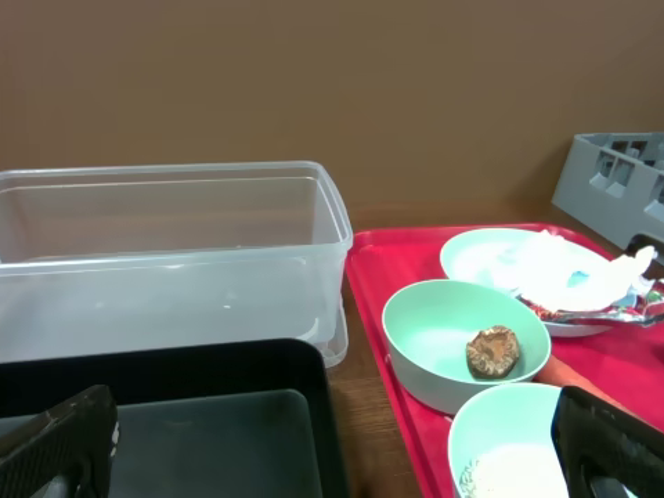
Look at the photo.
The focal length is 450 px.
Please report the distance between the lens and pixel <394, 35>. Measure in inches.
21.2 inches
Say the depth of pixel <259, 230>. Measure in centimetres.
48.8 centimetres
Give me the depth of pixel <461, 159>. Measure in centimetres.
63.3 centimetres
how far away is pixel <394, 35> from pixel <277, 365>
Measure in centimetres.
42.1 centimetres
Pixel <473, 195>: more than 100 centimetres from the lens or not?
nope
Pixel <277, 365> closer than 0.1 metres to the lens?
nope
